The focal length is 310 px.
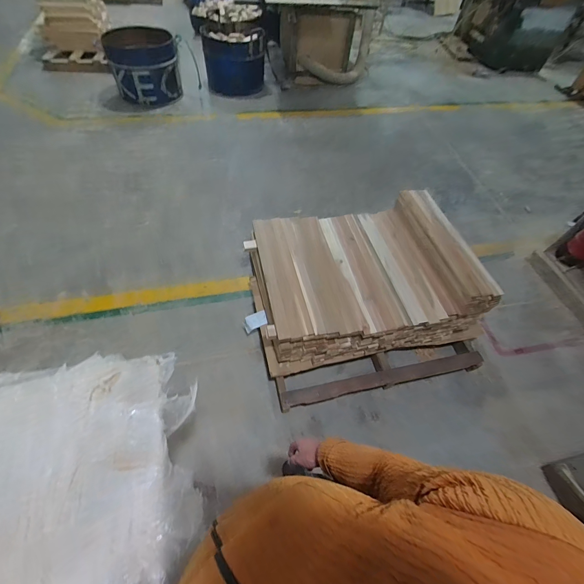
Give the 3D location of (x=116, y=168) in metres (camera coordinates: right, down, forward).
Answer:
(-1.267, -0.892, 2.226)

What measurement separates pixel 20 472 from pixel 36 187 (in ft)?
7.151

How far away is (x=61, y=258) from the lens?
1.718 meters

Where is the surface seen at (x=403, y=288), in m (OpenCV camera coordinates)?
(0.514, -0.018, 1.420)

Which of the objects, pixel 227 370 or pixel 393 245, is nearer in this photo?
pixel 227 370

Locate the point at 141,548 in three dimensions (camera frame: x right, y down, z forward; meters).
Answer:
(-0.254, 0.432, 0.518)

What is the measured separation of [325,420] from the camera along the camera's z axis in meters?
1.375

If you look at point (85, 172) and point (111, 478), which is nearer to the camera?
point (111, 478)

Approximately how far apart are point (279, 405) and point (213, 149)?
1983 mm

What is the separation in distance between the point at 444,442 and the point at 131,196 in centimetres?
227.5

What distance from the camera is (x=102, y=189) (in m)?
2.063

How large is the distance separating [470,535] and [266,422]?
122.5 cm

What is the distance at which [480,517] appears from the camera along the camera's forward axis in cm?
21.4

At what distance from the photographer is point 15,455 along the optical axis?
574 mm

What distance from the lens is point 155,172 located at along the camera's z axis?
2228mm

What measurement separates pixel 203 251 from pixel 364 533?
5.872ft

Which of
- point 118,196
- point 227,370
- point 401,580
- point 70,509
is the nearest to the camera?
point 401,580

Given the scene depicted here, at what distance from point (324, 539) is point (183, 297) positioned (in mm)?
1585

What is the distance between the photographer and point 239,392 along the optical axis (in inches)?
52.46

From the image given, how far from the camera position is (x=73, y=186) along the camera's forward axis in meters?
2.074

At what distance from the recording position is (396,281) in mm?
1446

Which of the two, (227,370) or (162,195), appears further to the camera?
(162,195)

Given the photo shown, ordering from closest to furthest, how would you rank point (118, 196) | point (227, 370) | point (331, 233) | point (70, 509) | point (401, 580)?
point (401, 580)
point (70, 509)
point (227, 370)
point (331, 233)
point (118, 196)
